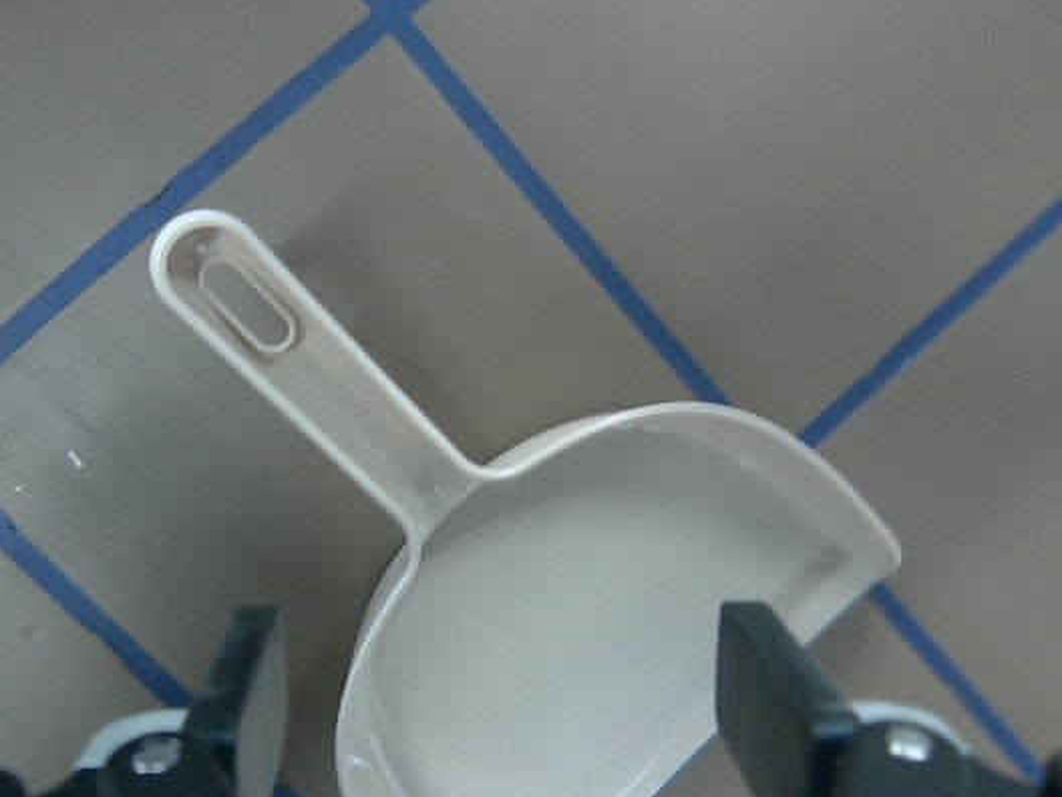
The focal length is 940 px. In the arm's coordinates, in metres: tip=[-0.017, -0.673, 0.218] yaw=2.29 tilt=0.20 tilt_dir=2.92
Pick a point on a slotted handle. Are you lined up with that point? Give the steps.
Slotted handle: pixel (220, 278)
Going straight down, the gripper lands at: (390, 451)
Offset right in the picture ≈ -0.062 m
Offset up in the picture ≈ 0.067 m
Picture right, in the arm's axes = (cos(yaw), sin(yaw)) = (cos(2.29), sin(2.29)) = (-0.659, 0.752)
Picture up, in the arm's axes = (-sin(yaw), cos(yaw)) = (-0.752, -0.659)
Move = offset right * picture right + offset up * picture up = -0.062 * (-0.659, 0.752) + 0.067 * (-0.752, -0.659) = (-0.010, -0.091) m
New position = tip + move = (-0.017, -0.673) + (-0.010, -0.091) = (-0.027, -0.764) m
Distance to move = sqrt((-0.010)^2 + (-0.091)^2) = 0.092 m
Lined up (within 0.02 m)? 0.092 >= 0.02, so no
